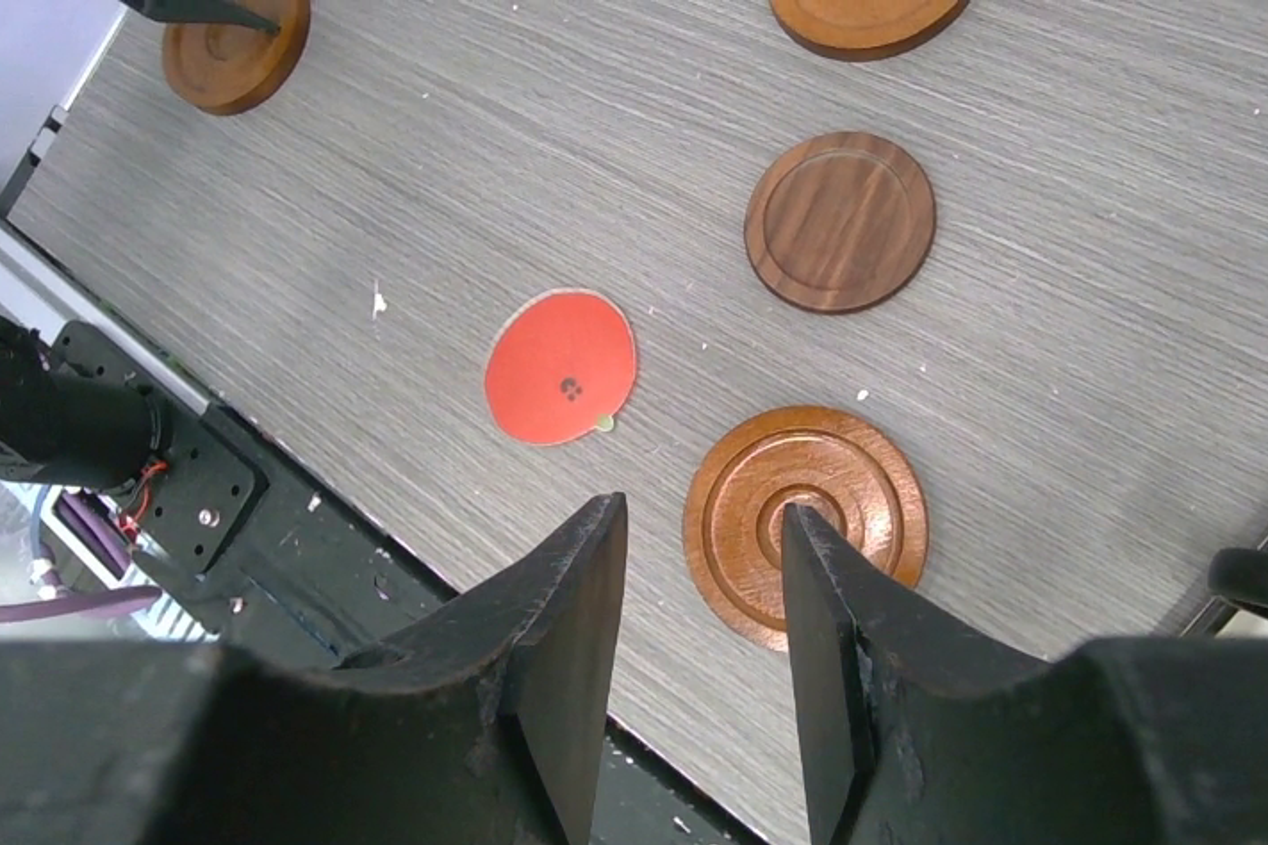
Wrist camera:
Q1. Let's figure out how wide the wooden coaster at (842, 200) is.
A1. 8.9 cm

Q2. distance from camera to the wooden coaster at (842, 200)?
A2. 36.4 cm

Q3. The stray brown coaster at (805, 455) is how far from the camera?
A3. 34.8 cm

